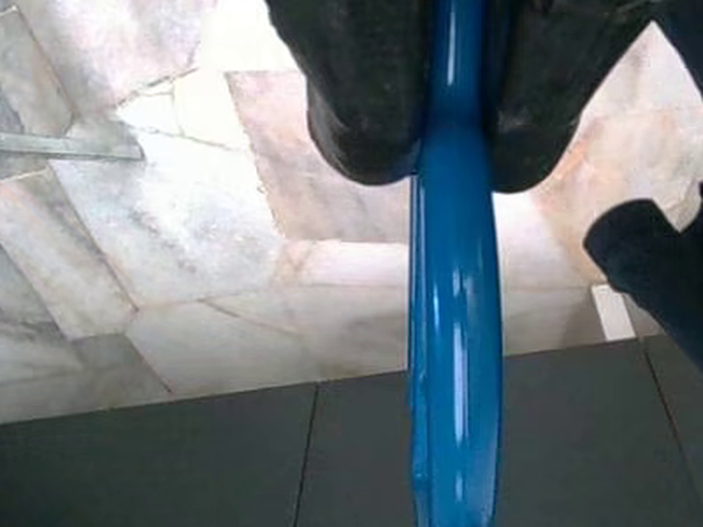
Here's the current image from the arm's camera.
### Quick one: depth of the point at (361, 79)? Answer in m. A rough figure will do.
0.07 meters

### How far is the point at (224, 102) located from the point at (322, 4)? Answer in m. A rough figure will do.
0.84 meters

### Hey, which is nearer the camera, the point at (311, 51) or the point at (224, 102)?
The point at (311, 51)

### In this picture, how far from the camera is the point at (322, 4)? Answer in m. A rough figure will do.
0.06 meters

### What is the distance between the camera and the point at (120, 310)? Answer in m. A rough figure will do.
1.08 meters

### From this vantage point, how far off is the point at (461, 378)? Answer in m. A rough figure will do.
0.08 meters

